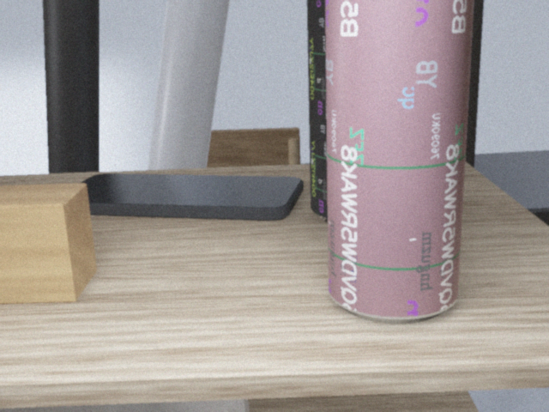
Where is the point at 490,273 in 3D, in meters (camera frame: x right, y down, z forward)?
(0.098, 0.031, 0.296)

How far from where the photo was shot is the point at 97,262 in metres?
0.325

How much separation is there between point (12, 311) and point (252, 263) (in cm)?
10.9

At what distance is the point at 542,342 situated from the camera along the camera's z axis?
0.235 metres

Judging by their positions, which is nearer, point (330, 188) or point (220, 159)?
point (330, 188)

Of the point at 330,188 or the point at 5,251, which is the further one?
the point at 5,251

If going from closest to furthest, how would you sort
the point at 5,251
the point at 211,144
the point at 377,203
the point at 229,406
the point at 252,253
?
the point at 377,203, the point at 5,251, the point at 252,253, the point at 229,406, the point at 211,144

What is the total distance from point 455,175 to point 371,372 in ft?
0.256

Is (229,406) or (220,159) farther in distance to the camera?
(220,159)

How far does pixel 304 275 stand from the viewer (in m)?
0.300

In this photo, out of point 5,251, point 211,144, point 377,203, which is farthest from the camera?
point 211,144

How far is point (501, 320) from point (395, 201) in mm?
67

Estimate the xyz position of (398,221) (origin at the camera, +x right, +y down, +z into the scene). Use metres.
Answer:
(0.045, 0.006, 0.236)

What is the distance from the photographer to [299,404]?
50.5 cm

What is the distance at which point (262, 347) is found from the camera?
239 millimetres

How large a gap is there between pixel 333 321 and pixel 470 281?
0.072 m

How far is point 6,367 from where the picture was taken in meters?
0.231

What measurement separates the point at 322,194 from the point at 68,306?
149mm

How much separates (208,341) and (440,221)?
0.318 ft

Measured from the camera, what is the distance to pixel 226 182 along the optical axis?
0.432 metres

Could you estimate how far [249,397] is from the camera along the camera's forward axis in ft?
0.731

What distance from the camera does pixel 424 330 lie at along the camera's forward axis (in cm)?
24.7

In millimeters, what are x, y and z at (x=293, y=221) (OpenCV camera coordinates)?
(11, 9, 375)
